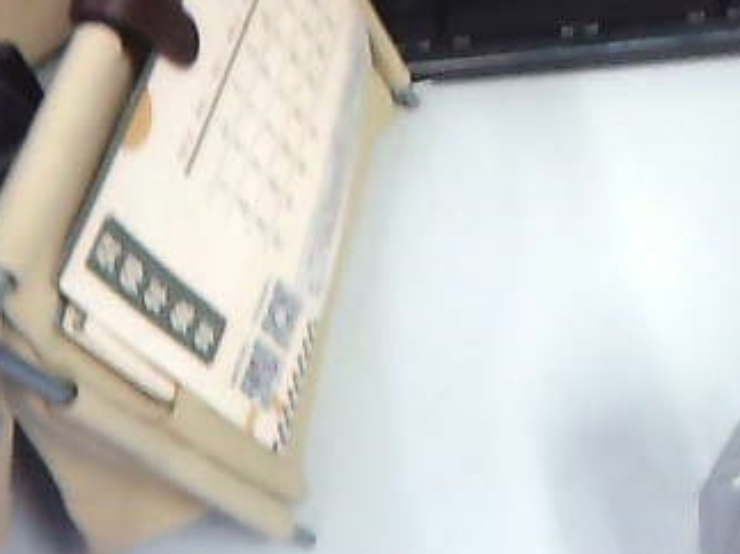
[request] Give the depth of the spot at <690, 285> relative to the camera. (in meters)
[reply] That's 0.400 m.
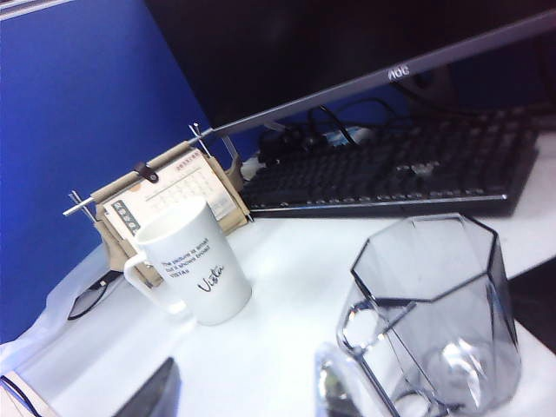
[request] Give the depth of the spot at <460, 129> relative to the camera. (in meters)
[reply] That's 0.458 m.
